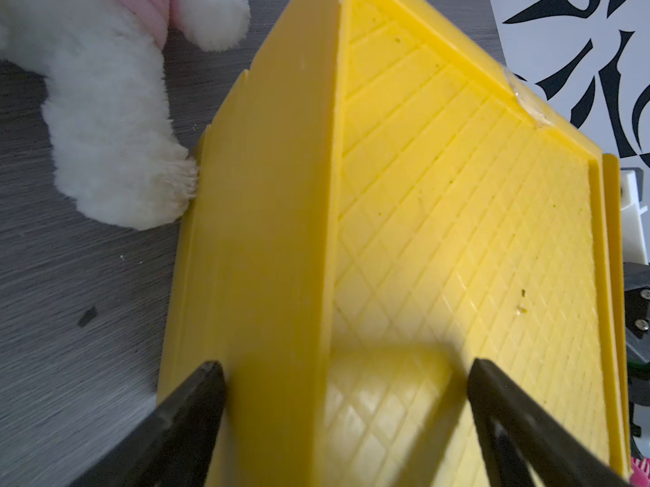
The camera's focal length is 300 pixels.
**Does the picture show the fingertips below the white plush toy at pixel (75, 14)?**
Yes.

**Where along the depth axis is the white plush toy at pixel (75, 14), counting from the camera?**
I'd say 16.4 centimeters.

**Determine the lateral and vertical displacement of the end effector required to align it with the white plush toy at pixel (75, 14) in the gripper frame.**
Go 14.6 centimeters left and 10.3 centimeters up.

